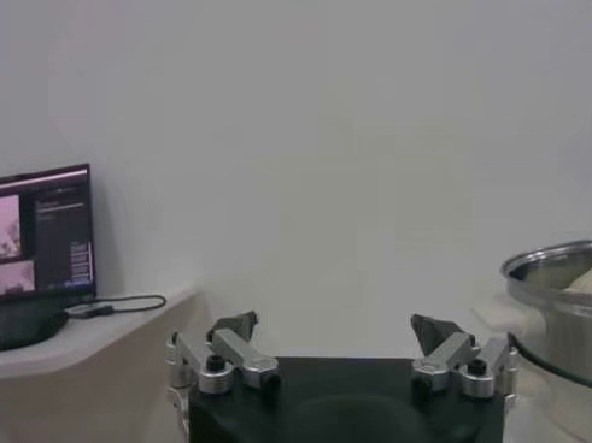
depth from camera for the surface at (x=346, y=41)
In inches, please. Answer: 28.0 inches from the camera.
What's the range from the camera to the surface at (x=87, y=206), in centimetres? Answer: Its depth is about 78.7 centimetres.
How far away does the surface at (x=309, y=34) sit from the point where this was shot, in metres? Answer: It's about 0.724 metres away.
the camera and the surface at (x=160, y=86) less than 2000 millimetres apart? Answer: yes
